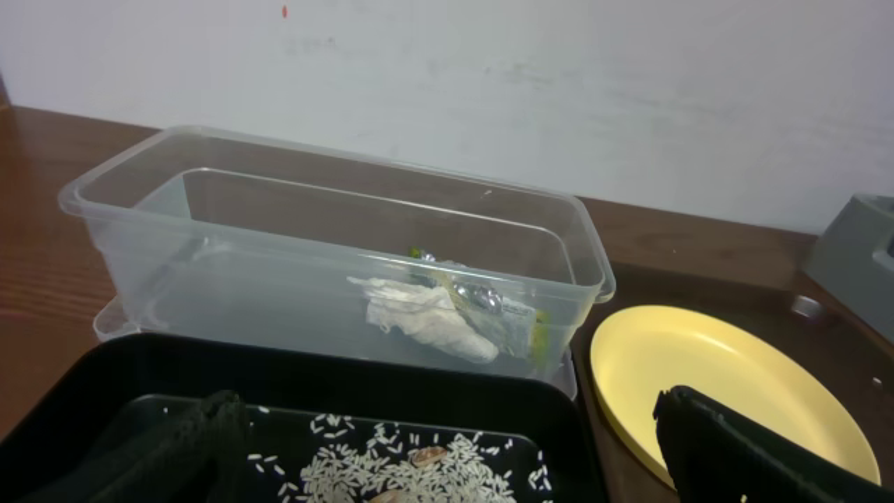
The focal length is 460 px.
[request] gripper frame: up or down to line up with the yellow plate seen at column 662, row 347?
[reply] Down
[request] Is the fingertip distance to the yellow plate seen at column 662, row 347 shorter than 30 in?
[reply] Yes
